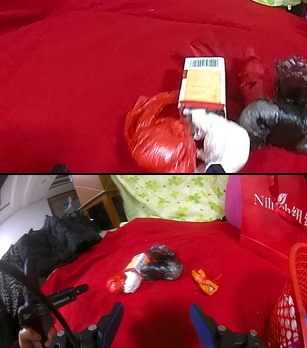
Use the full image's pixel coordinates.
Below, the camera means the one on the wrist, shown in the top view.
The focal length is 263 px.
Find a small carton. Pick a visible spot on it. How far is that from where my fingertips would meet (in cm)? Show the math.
Where the fingertips would meet: at (135, 169), depth ≈ 13.1 cm
Small carton: at (202, 84), depth ≈ 26.7 cm
Ahead = object depth − fingertip depth = 26.7 − 13.1 = 13.6 cm
Right of the fingertips ≈ 6.9 cm
Down from the fingertips ≈ -5.3 cm
Distance = √(ahead² + right² + down²) = √(13.6² + 6.9² + (-5.3)²) = 16.1 cm
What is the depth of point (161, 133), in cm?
21.1
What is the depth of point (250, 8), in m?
0.573
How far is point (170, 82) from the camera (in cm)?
33.1
